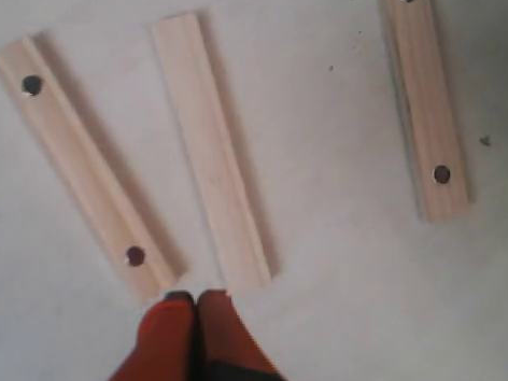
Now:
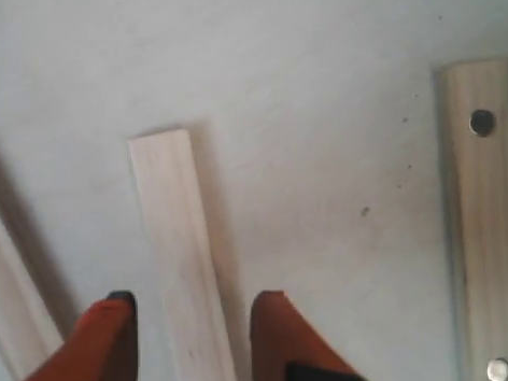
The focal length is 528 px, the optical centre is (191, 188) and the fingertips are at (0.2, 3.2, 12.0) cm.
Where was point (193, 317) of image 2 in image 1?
[211, 155]
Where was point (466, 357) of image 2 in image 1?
[417, 170]
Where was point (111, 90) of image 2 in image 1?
out of view
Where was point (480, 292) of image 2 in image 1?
[420, 115]
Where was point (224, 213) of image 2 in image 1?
[227, 77]
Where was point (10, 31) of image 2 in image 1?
out of view
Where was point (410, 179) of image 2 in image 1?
[361, 41]
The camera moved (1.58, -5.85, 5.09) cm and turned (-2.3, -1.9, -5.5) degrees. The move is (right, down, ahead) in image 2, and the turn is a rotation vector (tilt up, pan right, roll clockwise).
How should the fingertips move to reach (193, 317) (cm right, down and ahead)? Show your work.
In image 1: (211, 155)
Lens distortion: small
Corrected for the turn = (211, 155) rotated by (2.3, 1.9, 5.5) degrees = (233, 137)
Shift in y = 137 - 317 = -180 px
Pixels from centre = 137 - 188 = -51 px
Depth = (focal length × move down - pixels from centre × move ahead) / shift = (528 × (-5.85) - (-51) × 5.09) / (-180) = (-3088.8 - (-259.59)) / (-180) = -2829.21 / (-180) = 15.7 cm
Right of the camera = (x - centre x) × depth / focal length = (193 - 191) × 15.7 / 528 = 0.1 cm
Down from the camera = (y - centre y) × depth / focal length = (317 - 188) × 15.7 / 528 = 3.8 cm
Offset = (right, down, depth) - fingertips = (0.1, 3.8, 15.7) - (0.2, 3.2, 12.0) = (-0.1, 0.6, 3.7) cm
Between the fingers? no
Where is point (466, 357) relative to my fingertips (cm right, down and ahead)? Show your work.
In image 1: (417, 170)
Lens distortion: small
Corrected for the turn = (417, 170) rotated by (2.3, 1.9, 5.5) degrees = (440, 171)
Shift in y = 171 - 357 = -186 px
Pixels from centre = 171 - 188 = -17 px
Depth = (focal length × move down - pixels from centre × move ahead) / shift = (528 × (-5.85) - (-17) × 5.09) / (-186) = (-3088.8 - (-86.53)) / (-186) = -3002.27 / (-186) = 16.1 cm
Right of the camera = (x - centre x) × depth / focal length = (466 - 191) × 16.1 / 528 = 8.4 cm
Down from the camera = (y - centre y) × depth / focal length = (357 - 188) × 16.1 / 528 = 5.2 cm
Offset = (right, down, depth) - fingertips = (8.4, 5.2, 16.1) - (0.2, 3.2, 12.0) = (8.2, 2.0, 4.1) cm
Between the fingers? no
